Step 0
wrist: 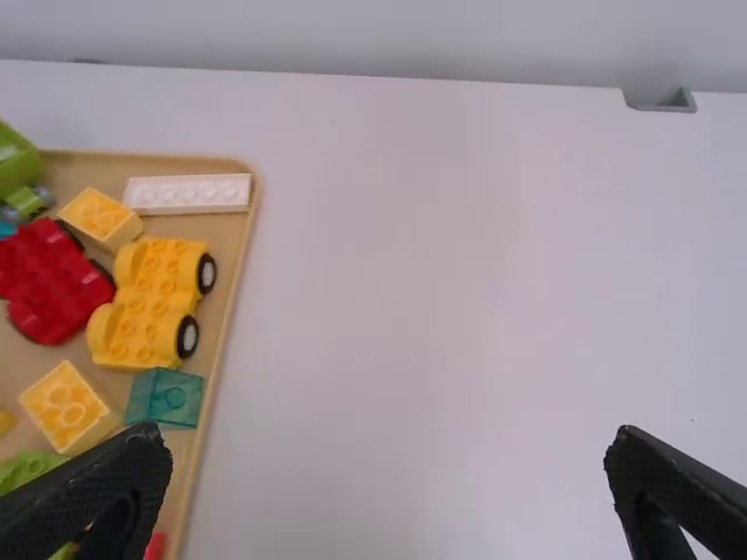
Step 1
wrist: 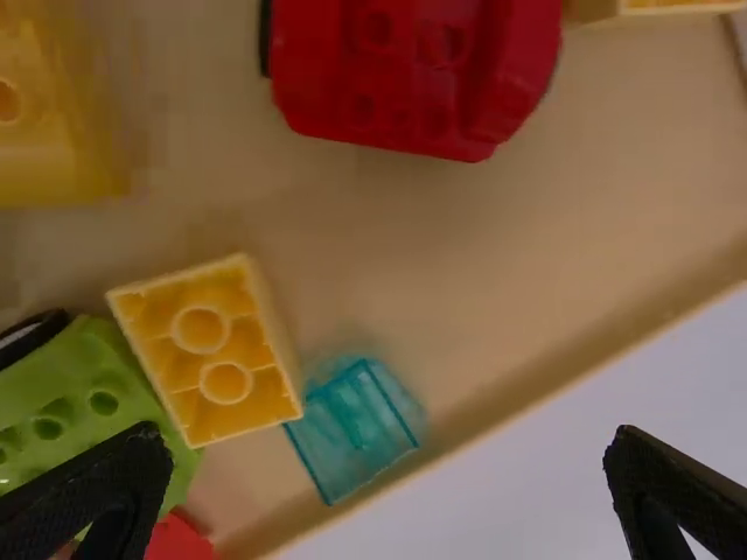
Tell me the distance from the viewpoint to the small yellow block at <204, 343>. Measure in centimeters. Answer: 11.2 cm
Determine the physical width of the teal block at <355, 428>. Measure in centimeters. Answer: 3.7 cm
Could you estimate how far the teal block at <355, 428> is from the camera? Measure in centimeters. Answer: 13.3 cm
